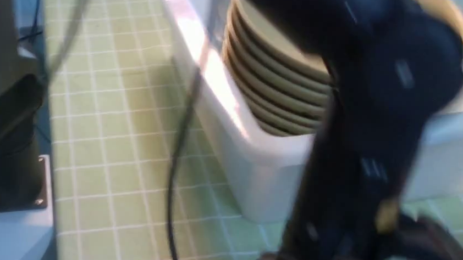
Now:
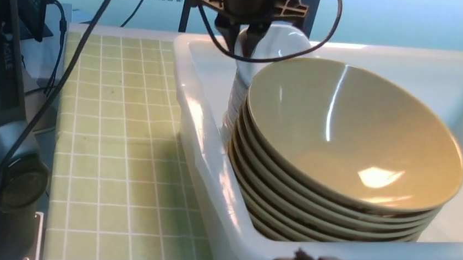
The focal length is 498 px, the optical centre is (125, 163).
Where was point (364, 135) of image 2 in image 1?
hidden
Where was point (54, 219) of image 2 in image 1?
[59, 159]
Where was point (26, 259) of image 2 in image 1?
[38, 201]
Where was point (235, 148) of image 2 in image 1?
[231, 55]
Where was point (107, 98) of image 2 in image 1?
[94, 33]
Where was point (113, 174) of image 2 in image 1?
[111, 107]
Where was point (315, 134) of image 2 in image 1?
hidden
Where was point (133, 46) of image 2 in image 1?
out of view
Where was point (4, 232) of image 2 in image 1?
[11, 177]
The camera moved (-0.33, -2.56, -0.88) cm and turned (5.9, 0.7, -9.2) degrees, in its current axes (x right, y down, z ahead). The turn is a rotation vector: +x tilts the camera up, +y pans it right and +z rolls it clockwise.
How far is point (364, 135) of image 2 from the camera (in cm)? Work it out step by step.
In image 1: hidden, so can't triangulate
Depth ≈ 56.4 cm
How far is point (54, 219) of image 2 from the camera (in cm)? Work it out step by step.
In image 1: (59, 159)
Lens distortion: small
Without the rotation = (59, 159) rotated by (-5.9, -0.7, 9.2) degrees = (50, 199)
Shift in y = 199 - 219 = -20 px
Pixels from centre = 199 - 163 = 36 px
Depth = (focal length · move down - pixels from centre · move ahead) / shift = (498 · (-2.56) - 36 · (-0.88)) / (-20) = (-1274.88 - (-31.68)) / (-20) = -1243.2 / (-20) = 62.2 cm
